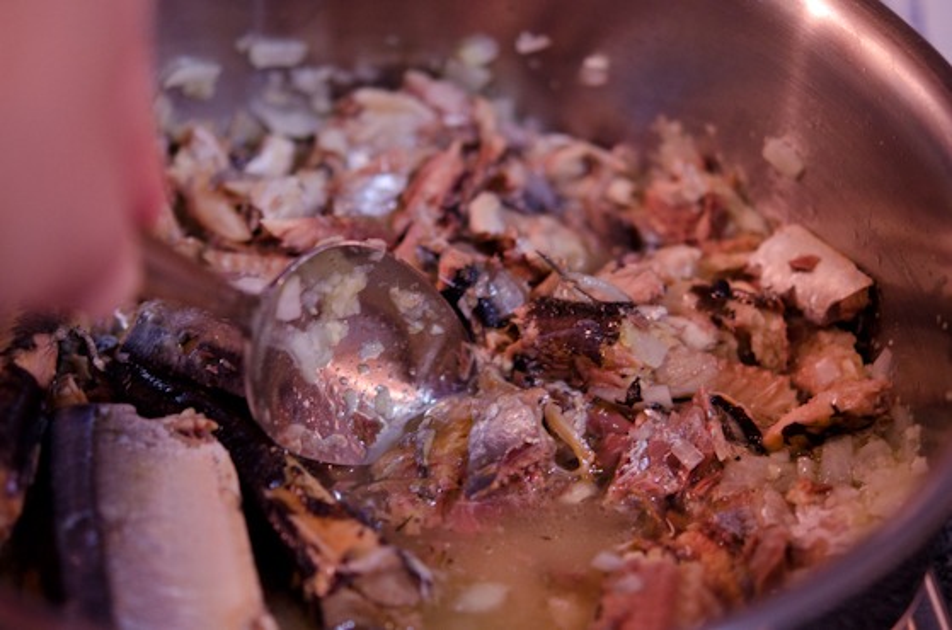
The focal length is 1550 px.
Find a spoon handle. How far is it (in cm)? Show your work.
Position in the image: (193, 285)
Edge pixels: (142, 252), (251, 317)
Size in the image = √((251 - 142)² + (317 - 252)²) = 127 px
Real size ≈ 2.6 cm
Depth = focal length × real size / size in the image = 1550 × 2.6 / 127 = 31.7 cm
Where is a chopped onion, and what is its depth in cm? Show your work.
Position in the image: (273, 51)
Edge pixels: (237, 46), (307, 53)
Size in the image = √((307 - 237)² + (53 - 46)²) = 70 px
Real size ≈ 2.0 cm
Depth = focal length × real size / size in the image = 1550 × 2.0 / 70 = 44.3 cm
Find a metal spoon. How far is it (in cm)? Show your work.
Position in the image: (331, 346)
Edge pixels: (147, 274), (457, 390)
Size in the image = √((457 - 147)² + (390 - 274)²) = 331 px
Real size ≈ 7.4 cm
Depth = focal length × real size / size in the image = 1550 × 7.4 / 331 = 34.7 cm
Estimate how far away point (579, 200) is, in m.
0.42
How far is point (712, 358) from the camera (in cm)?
35.9
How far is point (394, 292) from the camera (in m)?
0.36
